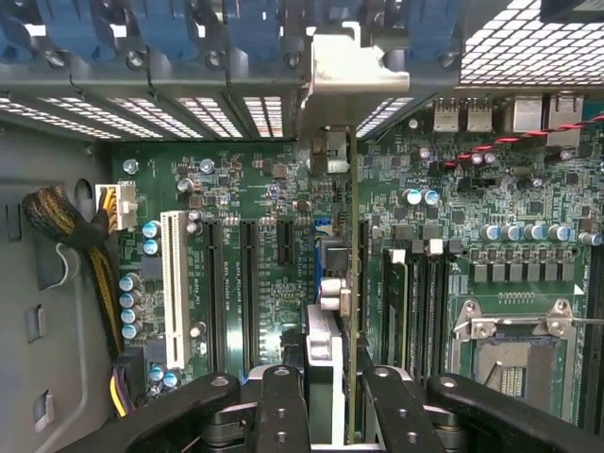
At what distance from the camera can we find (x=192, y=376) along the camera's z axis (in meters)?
0.22

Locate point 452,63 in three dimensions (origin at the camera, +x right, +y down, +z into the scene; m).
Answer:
(0.041, -0.045, 0.099)

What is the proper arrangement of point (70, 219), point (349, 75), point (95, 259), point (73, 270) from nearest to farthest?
point (349, 75), point (70, 219), point (73, 270), point (95, 259)

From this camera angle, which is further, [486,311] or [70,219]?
[486,311]

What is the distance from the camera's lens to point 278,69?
0.321ft

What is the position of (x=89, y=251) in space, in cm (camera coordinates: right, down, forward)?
(-10.5, 1.0, 18.2)

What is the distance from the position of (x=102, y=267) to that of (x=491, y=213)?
216mm

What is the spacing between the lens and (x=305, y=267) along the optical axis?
21.3 centimetres

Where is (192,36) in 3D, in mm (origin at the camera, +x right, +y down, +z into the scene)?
(-26, -47, 89)

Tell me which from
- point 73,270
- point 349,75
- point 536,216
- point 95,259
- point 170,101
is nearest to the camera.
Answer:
point 349,75

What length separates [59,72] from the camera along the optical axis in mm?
95

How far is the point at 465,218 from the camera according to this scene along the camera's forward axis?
213mm

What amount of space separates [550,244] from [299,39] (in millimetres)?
199

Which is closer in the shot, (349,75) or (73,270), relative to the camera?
(349,75)

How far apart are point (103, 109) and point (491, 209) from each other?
7.87 inches

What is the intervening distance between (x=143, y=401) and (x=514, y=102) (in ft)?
0.83

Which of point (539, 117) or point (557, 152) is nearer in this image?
point (539, 117)

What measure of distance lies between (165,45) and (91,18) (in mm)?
16

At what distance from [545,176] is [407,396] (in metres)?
0.18

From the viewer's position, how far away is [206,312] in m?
0.21

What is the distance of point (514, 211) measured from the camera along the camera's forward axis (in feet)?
0.70

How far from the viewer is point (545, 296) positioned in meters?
0.22

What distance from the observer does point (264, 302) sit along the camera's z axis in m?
0.21
